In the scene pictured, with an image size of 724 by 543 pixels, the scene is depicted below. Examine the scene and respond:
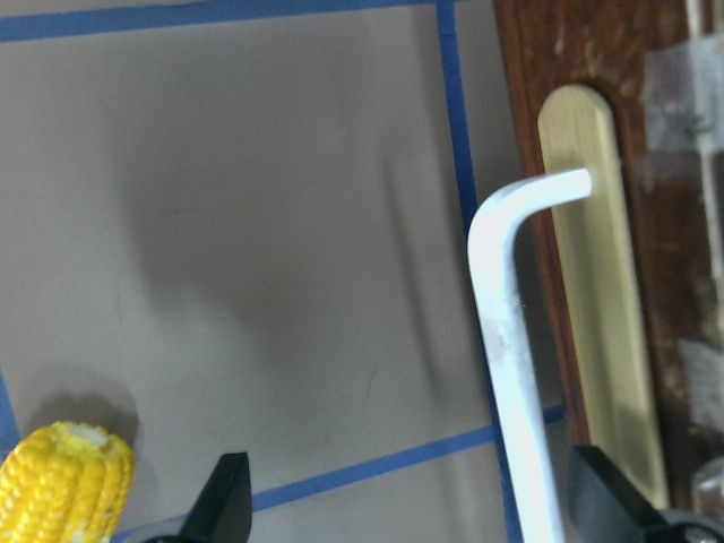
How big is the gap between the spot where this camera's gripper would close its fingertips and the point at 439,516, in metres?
0.162

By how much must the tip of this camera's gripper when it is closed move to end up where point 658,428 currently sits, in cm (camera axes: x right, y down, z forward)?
(6.4, -1.7, -2.4)

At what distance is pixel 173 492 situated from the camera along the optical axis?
258 millimetres

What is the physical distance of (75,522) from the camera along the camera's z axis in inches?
8.01

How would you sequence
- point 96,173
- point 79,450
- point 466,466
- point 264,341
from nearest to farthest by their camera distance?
1. point 79,450
2. point 96,173
3. point 264,341
4. point 466,466

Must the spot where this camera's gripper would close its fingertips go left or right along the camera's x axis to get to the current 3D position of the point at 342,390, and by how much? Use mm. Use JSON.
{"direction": "left", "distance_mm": 24}

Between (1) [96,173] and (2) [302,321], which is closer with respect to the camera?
(1) [96,173]

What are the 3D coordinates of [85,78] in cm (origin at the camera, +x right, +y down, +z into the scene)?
(-12.1, -8.5, 22.7)

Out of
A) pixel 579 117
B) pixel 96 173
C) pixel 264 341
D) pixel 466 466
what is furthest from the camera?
pixel 466 466

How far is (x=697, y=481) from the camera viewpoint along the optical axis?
5.07 inches

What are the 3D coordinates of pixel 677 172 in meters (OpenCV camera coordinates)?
(0.064, -0.021, 0.107)

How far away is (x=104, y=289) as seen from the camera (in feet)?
0.784

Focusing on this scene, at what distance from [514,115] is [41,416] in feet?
0.780

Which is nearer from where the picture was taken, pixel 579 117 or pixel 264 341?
pixel 579 117

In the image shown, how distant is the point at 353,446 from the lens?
0.279m

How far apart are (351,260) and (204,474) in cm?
12.9

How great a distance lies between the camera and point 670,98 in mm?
103

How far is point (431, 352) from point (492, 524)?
0.373ft

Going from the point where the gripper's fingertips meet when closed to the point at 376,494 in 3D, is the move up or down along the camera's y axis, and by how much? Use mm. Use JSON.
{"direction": "down", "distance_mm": 63}

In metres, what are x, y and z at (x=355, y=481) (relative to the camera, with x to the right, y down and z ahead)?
(-0.005, 0.112, 0.282)

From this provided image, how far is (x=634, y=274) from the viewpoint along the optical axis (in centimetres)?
12.7

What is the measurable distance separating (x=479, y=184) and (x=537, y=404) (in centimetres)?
16.5

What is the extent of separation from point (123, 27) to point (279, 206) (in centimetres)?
10.2

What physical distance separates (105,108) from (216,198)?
0.198 ft

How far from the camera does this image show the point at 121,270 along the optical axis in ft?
0.787

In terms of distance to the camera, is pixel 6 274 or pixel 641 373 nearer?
pixel 641 373

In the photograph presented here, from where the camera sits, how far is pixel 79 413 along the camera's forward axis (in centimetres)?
24.3
